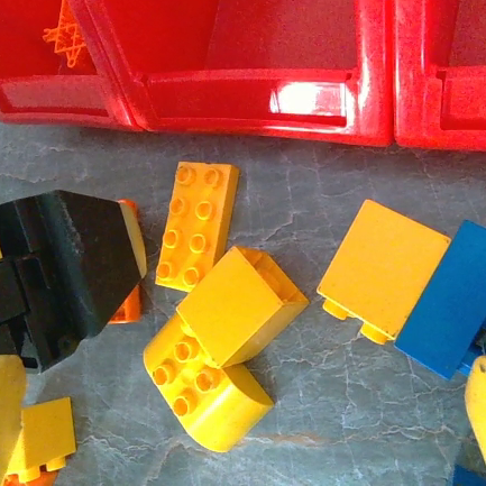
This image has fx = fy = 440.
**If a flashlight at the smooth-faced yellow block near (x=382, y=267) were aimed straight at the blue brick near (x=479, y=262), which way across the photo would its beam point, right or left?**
right

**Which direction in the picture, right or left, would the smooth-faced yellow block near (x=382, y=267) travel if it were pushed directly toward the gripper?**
left

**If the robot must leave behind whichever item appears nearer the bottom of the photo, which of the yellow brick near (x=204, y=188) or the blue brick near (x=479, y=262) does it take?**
the yellow brick

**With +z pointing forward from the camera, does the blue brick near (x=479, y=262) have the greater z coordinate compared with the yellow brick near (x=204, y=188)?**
no

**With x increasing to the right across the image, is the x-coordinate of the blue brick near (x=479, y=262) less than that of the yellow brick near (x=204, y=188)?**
no

